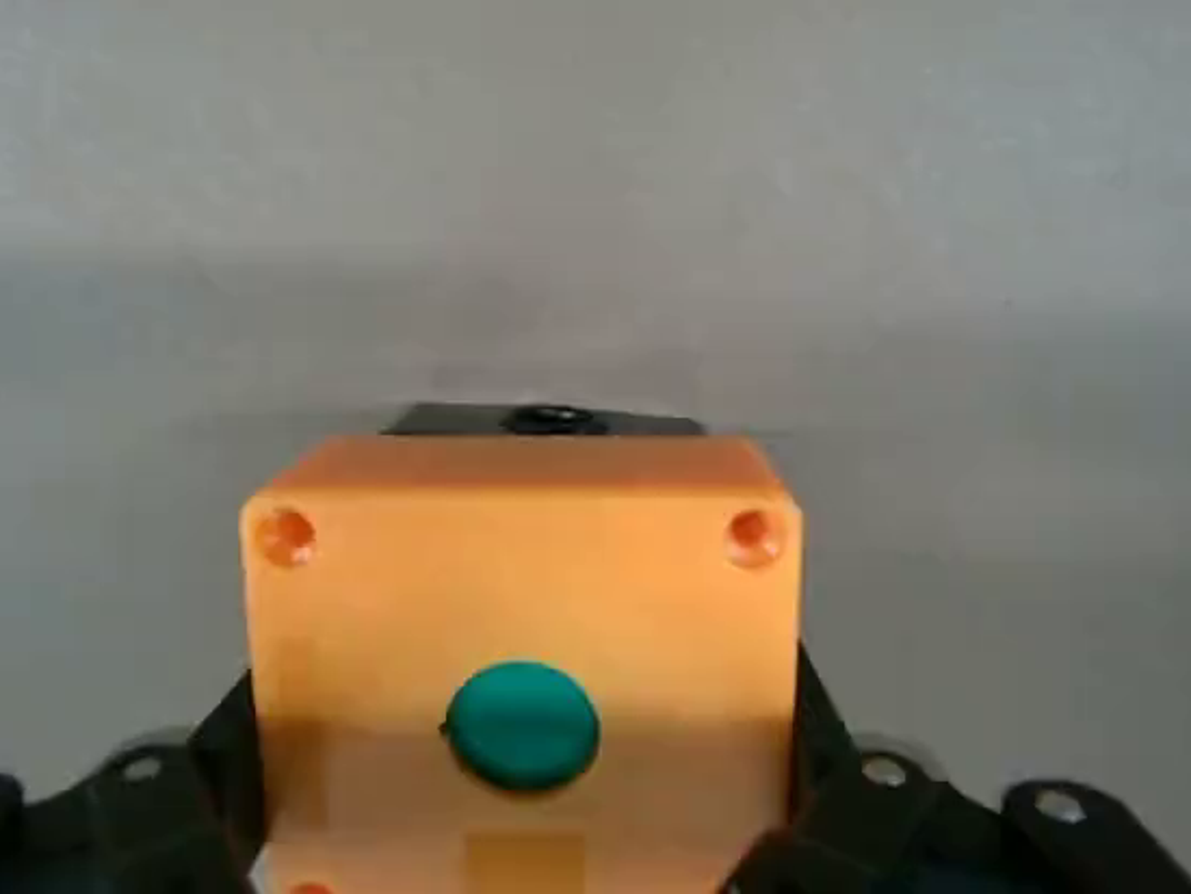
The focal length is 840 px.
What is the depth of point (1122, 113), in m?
0.182
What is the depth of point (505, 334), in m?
0.189
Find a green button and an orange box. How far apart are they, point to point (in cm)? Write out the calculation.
Green button: pixel (522, 726), depth ≈ 11.8 cm
Orange box: pixel (518, 635), depth ≈ 11.6 cm
Gap across the image ≈ 1.3 cm
Depth gap = 11.8 - 11.6 = 0.2 cm
Distance = sqrt(gap across the image^2 + depth gap^2) = sqrt(1.3^2 + 0.2^2) = 1.3 cm
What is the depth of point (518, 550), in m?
0.114
